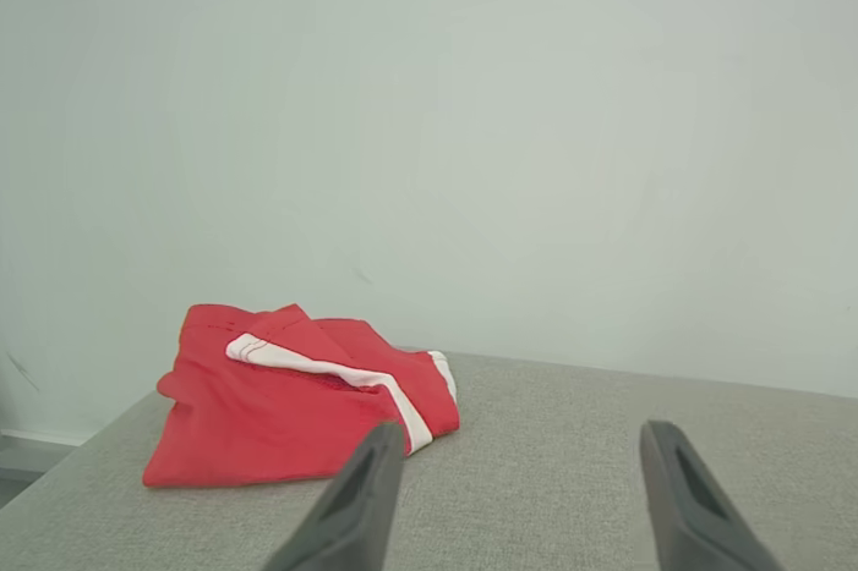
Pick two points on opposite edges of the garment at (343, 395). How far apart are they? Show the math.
Actual size ~ 17.1 cm
Endpoints: (165, 395), (454, 395)
Apparent size = 454 - 165 = 289 px
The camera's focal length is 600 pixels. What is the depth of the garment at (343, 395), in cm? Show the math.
Depth = focal length * actual size / apparent size = 600 * 17.1 / 289 = 35.5 cm
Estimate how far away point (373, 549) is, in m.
0.085
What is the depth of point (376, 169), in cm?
61.6
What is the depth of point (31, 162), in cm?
63.5
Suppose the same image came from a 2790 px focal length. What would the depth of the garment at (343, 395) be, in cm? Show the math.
Depth = focal length * actual size / apparent size = 2790 * 17.1 / 289 = 165.1 cm
